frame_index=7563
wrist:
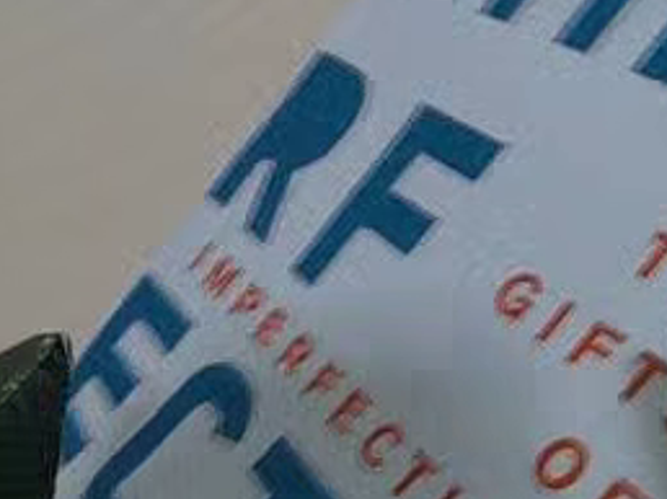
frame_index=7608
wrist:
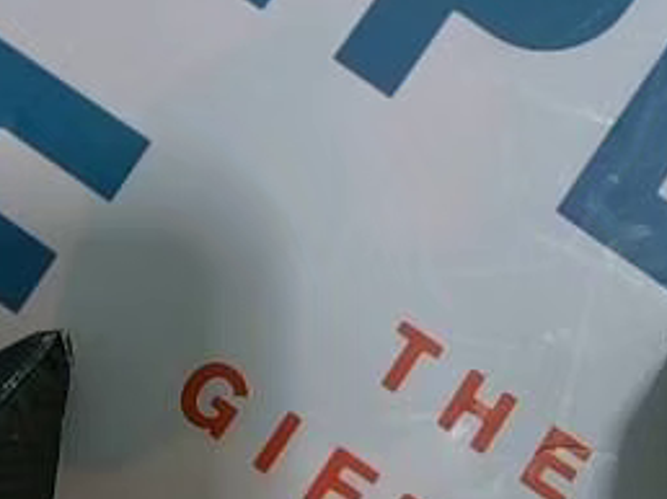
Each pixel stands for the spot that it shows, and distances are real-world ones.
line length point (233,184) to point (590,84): 0.04m
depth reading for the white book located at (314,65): 0.12m
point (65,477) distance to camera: 0.11m
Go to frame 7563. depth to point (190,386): 0.19m
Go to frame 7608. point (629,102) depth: 0.12m
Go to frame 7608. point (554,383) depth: 0.11m
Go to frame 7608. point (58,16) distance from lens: 0.12m
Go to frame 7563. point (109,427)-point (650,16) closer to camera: point (650,16)
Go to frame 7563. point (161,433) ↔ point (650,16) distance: 0.11m
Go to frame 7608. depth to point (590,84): 0.12m
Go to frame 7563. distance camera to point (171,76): 0.25m
